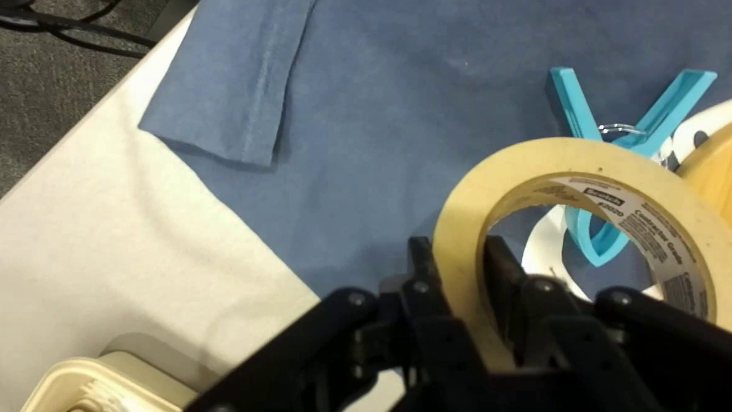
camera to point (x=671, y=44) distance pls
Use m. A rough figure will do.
Approx. 0.27 metres.

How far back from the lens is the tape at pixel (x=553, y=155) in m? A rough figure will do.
Approx. 0.17 metres.

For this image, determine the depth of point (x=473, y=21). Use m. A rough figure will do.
Approx. 0.26 metres.

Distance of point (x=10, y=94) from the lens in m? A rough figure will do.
Approx. 1.00 metres.

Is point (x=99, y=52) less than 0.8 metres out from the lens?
Nope.

